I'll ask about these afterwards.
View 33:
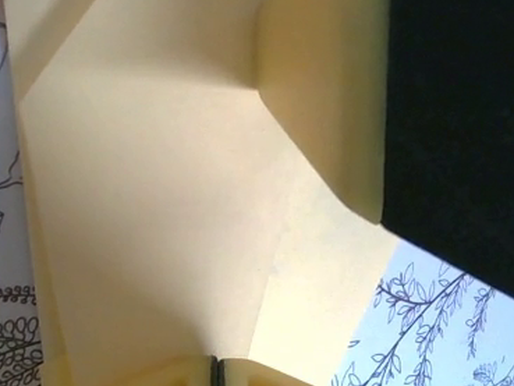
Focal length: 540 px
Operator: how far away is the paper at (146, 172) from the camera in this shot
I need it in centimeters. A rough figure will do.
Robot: 9 centimetres
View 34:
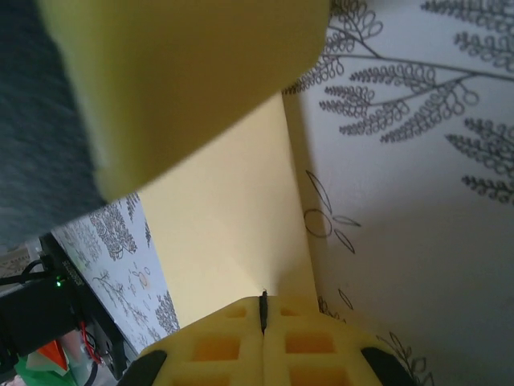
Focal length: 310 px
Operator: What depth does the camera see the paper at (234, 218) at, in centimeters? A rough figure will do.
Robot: 10 centimetres
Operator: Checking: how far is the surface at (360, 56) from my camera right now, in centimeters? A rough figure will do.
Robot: 6 centimetres
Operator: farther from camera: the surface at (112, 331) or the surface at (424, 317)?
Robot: the surface at (112, 331)
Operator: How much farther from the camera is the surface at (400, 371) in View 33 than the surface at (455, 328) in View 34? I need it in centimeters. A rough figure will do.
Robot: 9 centimetres
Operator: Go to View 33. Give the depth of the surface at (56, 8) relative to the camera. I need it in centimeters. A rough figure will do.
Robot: 8 centimetres
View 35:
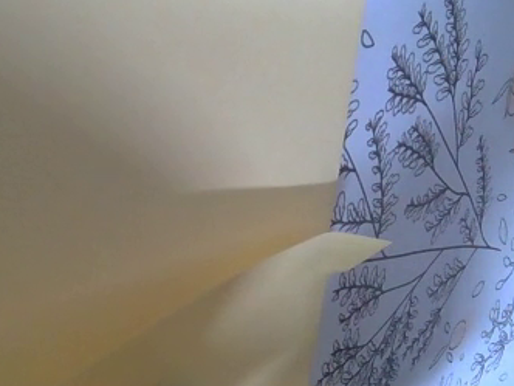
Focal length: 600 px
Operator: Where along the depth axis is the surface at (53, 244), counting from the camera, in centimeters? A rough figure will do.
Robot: 7 centimetres
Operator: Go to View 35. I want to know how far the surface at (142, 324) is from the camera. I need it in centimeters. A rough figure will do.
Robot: 8 centimetres
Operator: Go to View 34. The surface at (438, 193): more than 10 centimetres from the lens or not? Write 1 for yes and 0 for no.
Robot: 0
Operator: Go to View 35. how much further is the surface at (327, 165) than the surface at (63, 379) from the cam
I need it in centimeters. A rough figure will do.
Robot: 3 centimetres
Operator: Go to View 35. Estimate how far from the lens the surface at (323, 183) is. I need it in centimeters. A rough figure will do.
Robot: 10 centimetres
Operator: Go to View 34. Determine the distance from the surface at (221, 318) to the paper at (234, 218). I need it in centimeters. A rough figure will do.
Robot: 4 centimetres
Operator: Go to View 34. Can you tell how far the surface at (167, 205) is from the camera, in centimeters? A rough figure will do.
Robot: 13 centimetres
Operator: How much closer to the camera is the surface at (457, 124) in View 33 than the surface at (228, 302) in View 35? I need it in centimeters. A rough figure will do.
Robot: 4 centimetres
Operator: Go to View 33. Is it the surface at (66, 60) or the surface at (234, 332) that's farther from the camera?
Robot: the surface at (234, 332)
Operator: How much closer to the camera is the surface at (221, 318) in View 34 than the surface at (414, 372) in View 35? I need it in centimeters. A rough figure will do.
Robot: 8 centimetres
